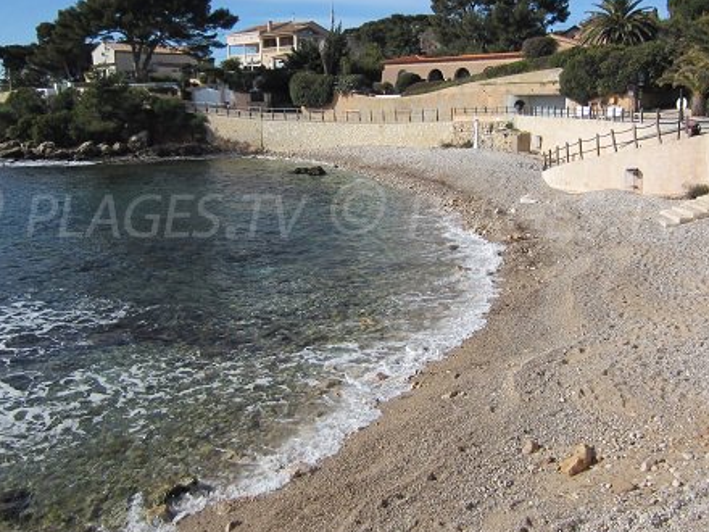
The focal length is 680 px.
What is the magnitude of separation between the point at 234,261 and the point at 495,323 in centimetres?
1050

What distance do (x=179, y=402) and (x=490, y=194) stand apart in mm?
22204

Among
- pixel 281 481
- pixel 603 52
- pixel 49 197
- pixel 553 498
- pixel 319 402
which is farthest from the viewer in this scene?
pixel 603 52

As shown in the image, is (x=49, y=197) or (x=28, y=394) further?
(x=49, y=197)

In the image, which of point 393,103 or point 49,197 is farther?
point 393,103

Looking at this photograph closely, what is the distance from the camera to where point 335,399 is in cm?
1194

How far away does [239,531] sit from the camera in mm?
8593

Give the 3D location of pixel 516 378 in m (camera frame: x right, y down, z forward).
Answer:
(2.78, 1.92, 11.51)

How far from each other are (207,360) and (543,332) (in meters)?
6.89

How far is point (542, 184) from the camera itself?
31.4 meters

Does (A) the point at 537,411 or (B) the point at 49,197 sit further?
(B) the point at 49,197

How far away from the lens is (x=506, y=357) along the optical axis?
12.8 metres

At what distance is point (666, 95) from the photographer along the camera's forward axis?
48220 mm

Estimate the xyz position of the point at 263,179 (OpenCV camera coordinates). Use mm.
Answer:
(-5884, -5626, 44521)

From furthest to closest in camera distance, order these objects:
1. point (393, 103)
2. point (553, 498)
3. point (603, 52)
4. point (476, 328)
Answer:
point (393, 103) > point (603, 52) > point (476, 328) > point (553, 498)

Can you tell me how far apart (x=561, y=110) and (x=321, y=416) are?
42.3m

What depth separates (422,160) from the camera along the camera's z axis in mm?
43833

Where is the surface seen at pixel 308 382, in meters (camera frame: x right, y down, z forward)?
(-0.83, 2.15, 12.66)

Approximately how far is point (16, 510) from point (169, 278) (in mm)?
11643

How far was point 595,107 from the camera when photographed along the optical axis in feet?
148

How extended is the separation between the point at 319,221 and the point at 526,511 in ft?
71.6

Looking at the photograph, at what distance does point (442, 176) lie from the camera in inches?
1510

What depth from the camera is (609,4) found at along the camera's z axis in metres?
52.0
